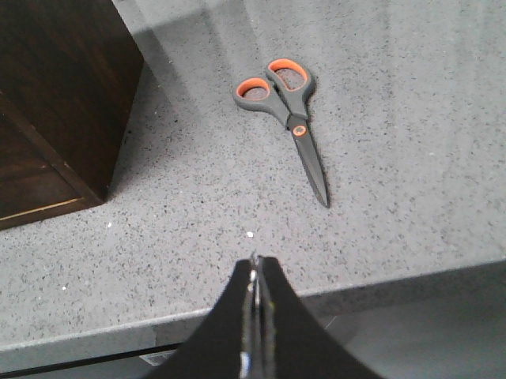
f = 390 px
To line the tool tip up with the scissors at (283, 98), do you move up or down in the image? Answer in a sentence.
In this camera frame, the fingers aim at the scissors at (283, 98) once they move up.
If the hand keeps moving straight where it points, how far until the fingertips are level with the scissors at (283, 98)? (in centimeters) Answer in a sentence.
The forward offset of the scissors at (283, 98) from the gripper's fingertips along the gripper's pointing direction is 27.5 cm.
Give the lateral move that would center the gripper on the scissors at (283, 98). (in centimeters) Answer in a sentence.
In the left-right direction, the scissors at (283, 98) are displaced from the claw by 3.0 cm right.
